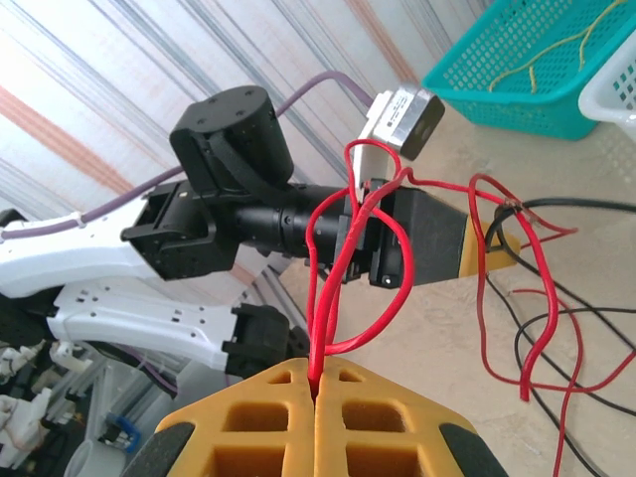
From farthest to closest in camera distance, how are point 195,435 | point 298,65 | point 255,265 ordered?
1. point 255,265
2. point 298,65
3. point 195,435

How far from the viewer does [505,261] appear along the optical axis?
230 mm

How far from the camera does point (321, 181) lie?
31.51 inches

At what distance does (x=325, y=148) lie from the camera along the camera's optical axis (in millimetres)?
779

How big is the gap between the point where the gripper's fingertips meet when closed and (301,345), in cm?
50.3

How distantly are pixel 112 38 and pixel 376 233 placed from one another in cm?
57.6

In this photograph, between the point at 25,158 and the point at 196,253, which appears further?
the point at 25,158

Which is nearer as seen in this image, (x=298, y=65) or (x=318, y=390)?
(x=318, y=390)

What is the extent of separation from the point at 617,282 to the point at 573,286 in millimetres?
35

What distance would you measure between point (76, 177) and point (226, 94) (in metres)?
0.501

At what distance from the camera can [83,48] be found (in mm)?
580

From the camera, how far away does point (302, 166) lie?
0.775 metres

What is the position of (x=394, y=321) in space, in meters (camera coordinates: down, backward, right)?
(0.111, -0.510, 0.102)

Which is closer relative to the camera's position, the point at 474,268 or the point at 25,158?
the point at 474,268

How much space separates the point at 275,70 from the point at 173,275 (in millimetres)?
497

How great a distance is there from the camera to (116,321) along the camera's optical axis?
0.422 meters

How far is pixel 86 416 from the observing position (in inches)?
39.20

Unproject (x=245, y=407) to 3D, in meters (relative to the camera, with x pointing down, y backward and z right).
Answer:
(0.032, -0.072, -0.013)

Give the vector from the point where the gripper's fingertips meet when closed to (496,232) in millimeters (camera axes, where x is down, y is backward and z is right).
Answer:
(-36, -137, 106)

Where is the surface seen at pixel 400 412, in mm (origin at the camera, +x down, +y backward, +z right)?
(31, -69, 15)

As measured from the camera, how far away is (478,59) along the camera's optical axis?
2.044ft

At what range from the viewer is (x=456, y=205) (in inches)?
21.97

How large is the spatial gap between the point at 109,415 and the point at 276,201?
765 millimetres

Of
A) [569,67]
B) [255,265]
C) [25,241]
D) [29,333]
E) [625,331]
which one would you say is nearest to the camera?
[625,331]

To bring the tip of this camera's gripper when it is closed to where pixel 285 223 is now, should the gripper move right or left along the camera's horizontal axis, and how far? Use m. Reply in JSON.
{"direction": "left", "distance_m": 0.021}

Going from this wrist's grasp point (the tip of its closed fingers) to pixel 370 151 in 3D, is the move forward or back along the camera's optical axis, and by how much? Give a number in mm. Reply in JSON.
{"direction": "forward", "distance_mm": 152}

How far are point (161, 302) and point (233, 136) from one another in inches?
11.21
